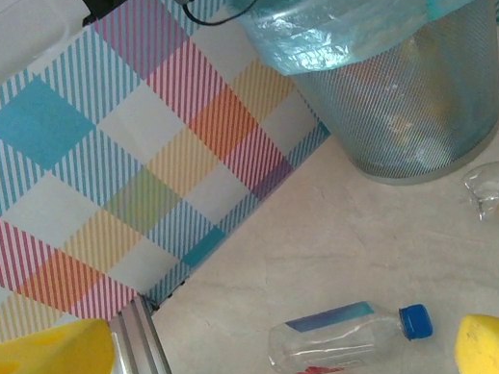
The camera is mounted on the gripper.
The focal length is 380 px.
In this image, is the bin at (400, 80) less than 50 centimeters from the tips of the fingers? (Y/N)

Y

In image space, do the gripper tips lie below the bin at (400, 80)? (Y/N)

Y

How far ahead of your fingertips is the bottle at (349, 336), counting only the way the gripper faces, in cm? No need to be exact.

21

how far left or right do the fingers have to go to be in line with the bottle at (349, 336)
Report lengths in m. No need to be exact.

right by 0.07

